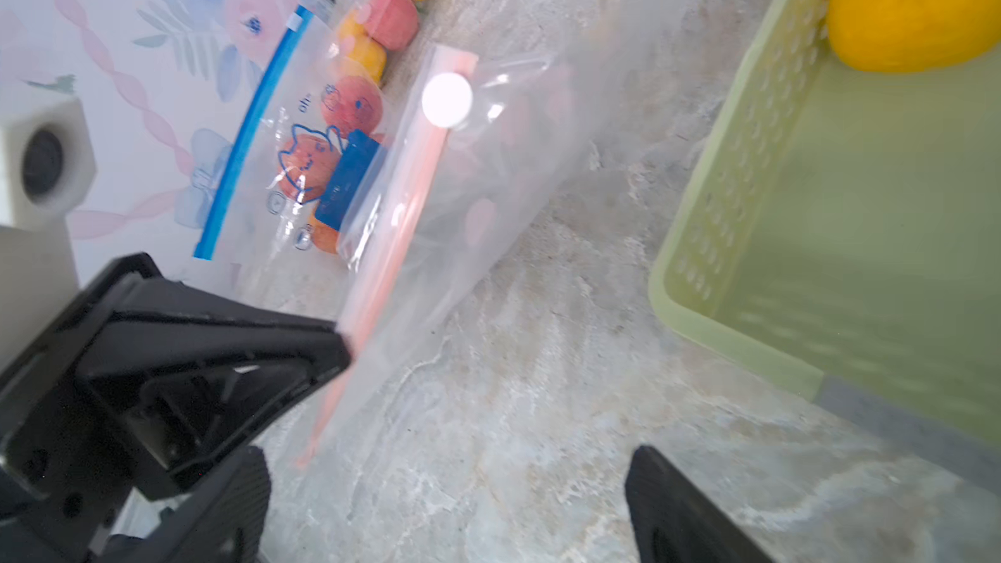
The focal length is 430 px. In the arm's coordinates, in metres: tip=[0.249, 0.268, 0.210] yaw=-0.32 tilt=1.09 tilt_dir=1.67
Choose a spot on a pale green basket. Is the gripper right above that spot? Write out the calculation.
Pale green basket: pixel (872, 261)
Where the gripper would land: (678, 471)
Offset right in the image ~ 0.109 m
Offset up in the image ~ 0.087 m
Image right, in the arm's axes = (cos(yaw), sin(yaw)) = (cos(-0.32), sin(-0.32)) = (0.949, -0.315)
Image up, in the arm's axes = (-sin(yaw), cos(yaw)) = (0.315, 0.949)
Move = offset right * image right + offset up * image up = 0.109 * (0.949, -0.315) + 0.087 * (0.315, 0.949) = (0.131, 0.048) m
New position = tip + move = (0.249, 0.268) + (0.131, 0.048) = (0.380, 0.316) m
Distance to move = sqrt(0.131**2 + 0.048**2) = 0.140 m
Lined up (within 0.02 m)? 0.140 >= 0.02, so no
